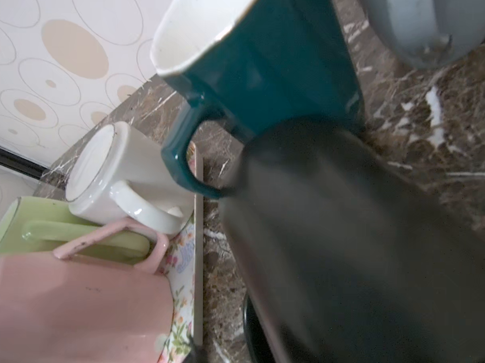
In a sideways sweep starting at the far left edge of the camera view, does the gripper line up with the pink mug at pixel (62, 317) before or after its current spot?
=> before
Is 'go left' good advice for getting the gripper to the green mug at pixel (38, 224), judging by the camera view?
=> yes
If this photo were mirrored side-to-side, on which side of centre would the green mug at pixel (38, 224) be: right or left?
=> right
